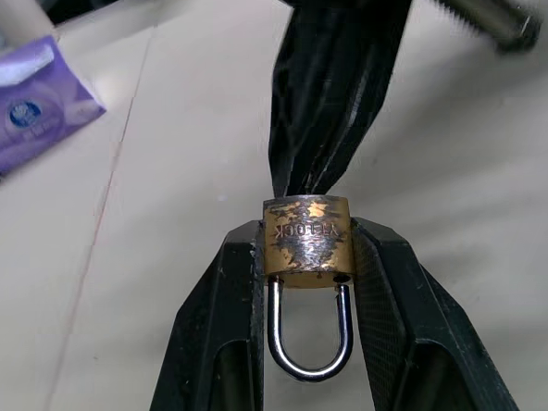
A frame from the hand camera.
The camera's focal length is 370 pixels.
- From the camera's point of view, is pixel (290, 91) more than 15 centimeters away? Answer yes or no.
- No
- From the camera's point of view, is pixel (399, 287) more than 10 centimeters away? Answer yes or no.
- No
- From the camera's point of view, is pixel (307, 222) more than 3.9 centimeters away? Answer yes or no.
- Yes
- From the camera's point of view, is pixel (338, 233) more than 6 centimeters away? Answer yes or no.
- Yes
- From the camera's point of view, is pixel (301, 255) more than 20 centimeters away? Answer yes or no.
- No
